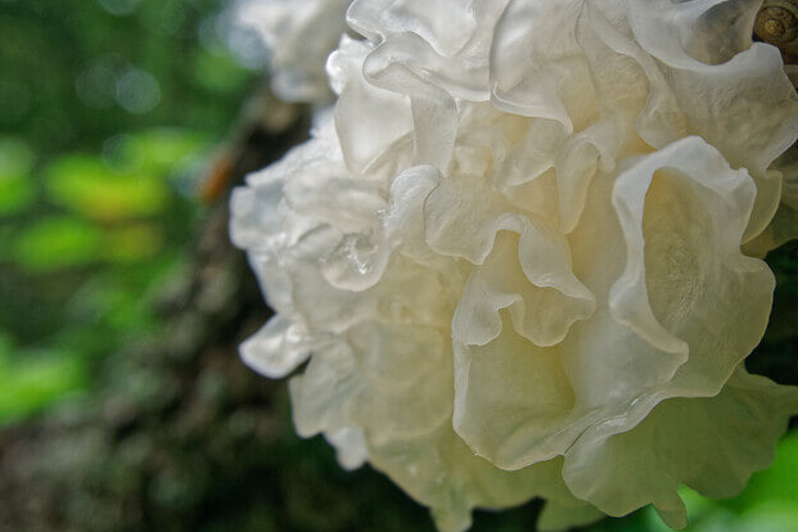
For this photo, is the green leaf located at (58, 244) or the snail shell located at (794, 16) closer to the camera?
the snail shell

